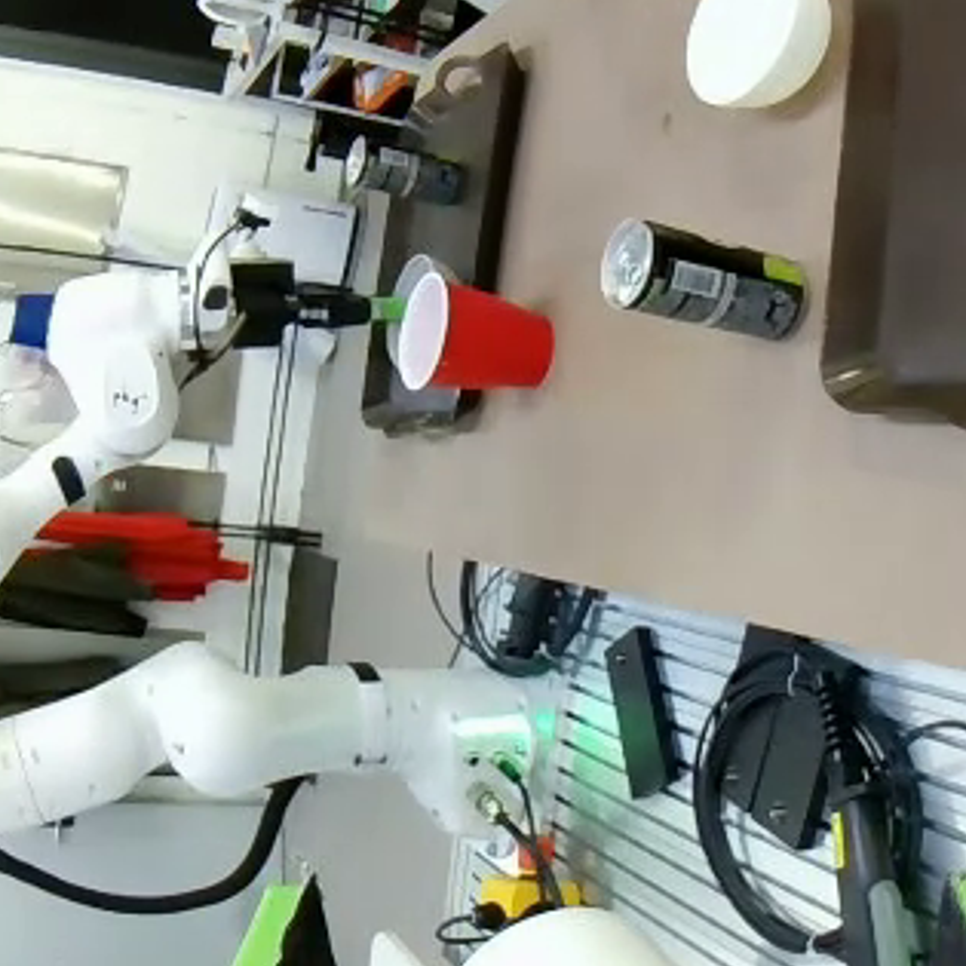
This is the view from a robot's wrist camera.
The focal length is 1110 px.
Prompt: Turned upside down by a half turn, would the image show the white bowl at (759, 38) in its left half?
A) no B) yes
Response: B

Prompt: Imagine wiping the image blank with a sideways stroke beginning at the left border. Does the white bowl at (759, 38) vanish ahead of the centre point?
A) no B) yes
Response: A

